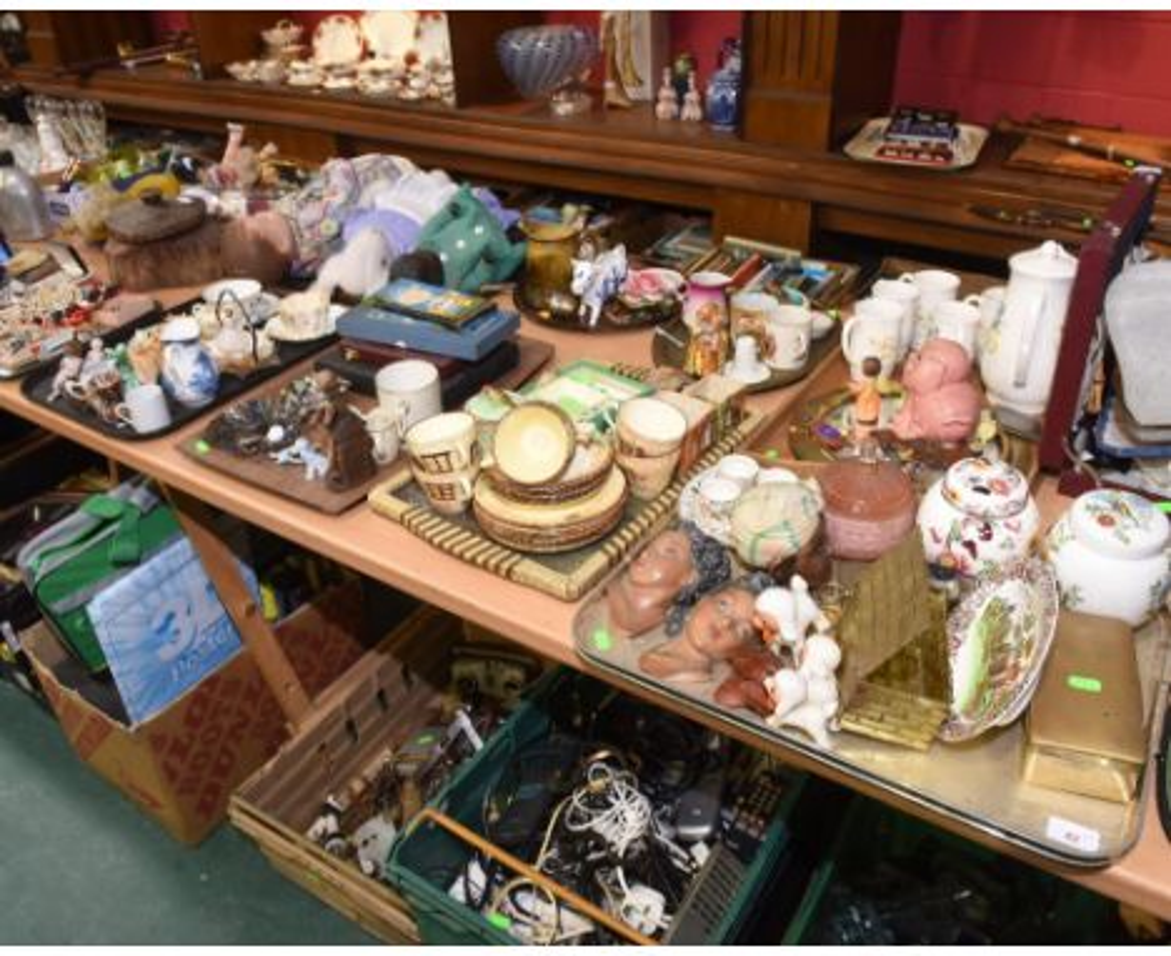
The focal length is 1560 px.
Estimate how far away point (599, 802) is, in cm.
203.6
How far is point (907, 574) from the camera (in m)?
1.52
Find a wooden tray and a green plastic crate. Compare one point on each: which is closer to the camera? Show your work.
Wooden tray: at (544, 566), depth ≈ 166.7 cm
Green plastic crate: at (464, 804), depth ≈ 204.2 cm
Compare the depths: 166.7 < 204.2
Answer: wooden tray
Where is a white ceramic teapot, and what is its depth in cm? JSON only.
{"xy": [1029, 331], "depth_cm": 174.1}
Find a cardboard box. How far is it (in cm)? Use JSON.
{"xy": [203, 719], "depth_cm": 224.4}
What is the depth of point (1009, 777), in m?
1.43
